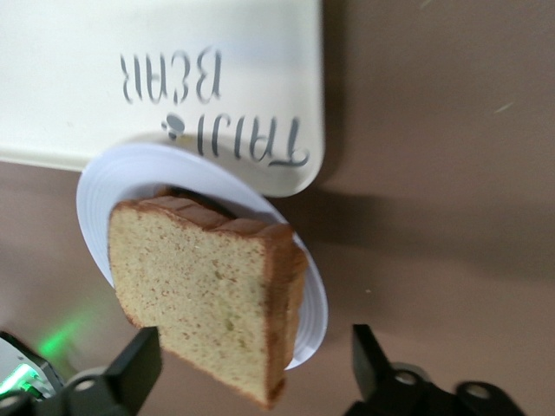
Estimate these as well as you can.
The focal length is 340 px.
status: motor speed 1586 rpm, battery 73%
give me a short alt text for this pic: sliced bread on a round plate
What's the along-axis gap between the gripper tips and the plate at (314, 303) in millimeters? 55 mm or so.
If you want to line up with the plate at (314, 303), is it a left or a right move? Going by the photo, right.
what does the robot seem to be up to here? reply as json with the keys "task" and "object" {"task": "reaching toward food, maybe to pick it up", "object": "bread"}
whats the distance gripper tips -> the slice at (199, 286)
I need it in millimeters. About 51 mm straight-line.
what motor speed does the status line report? the motor speed is 1586 rpm.
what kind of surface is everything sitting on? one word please table
